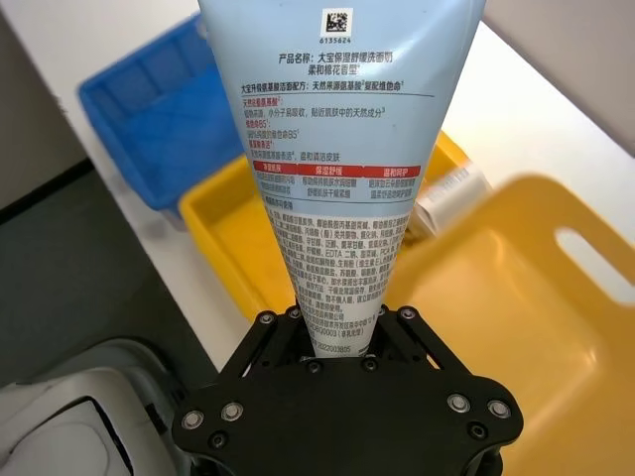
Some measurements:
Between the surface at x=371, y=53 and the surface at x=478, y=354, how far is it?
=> Around 33.4 cm
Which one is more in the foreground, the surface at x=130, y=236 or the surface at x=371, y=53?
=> The surface at x=371, y=53
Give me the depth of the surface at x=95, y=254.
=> Around 122.7 cm
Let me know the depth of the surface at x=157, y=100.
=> Around 48.0 cm
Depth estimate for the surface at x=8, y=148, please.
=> Around 108.6 cm
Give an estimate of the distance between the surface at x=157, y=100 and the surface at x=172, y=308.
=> Around 81.2 cm
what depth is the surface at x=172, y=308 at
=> Around 115.5 cm
